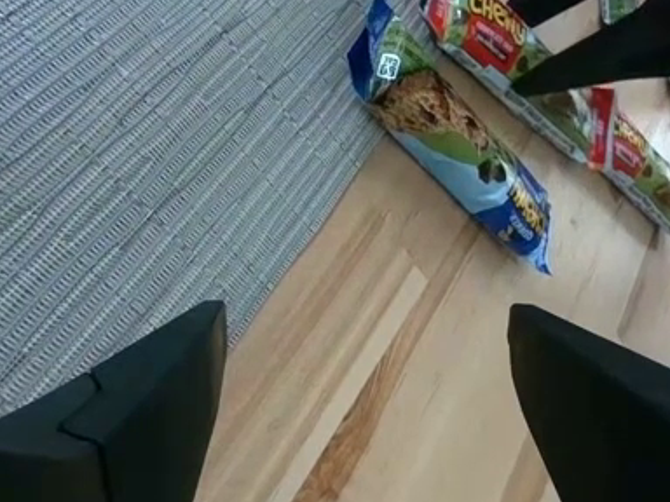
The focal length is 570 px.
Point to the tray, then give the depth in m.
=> No tray in view, so I can't say.
